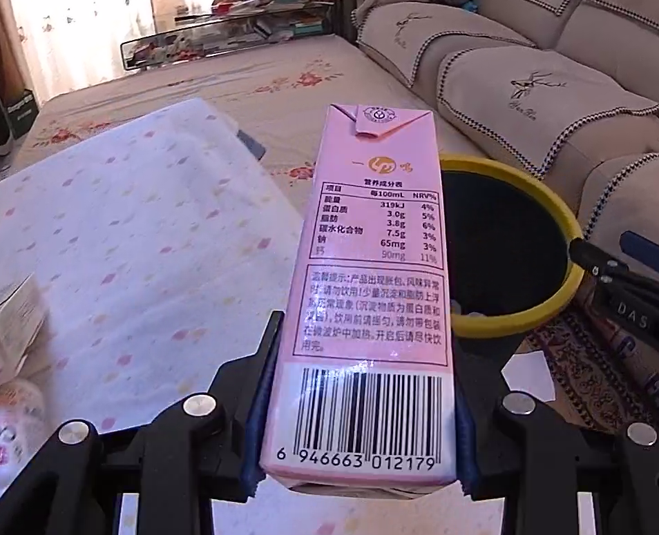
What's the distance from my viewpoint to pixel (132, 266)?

about 11.6 in

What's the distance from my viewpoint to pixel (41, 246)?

about 12.3 in

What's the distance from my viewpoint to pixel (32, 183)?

about 13.7 in

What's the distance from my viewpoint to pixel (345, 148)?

about 4.8 in

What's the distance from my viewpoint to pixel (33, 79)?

about 80.5 in

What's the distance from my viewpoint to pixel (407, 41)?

about 59.0 in

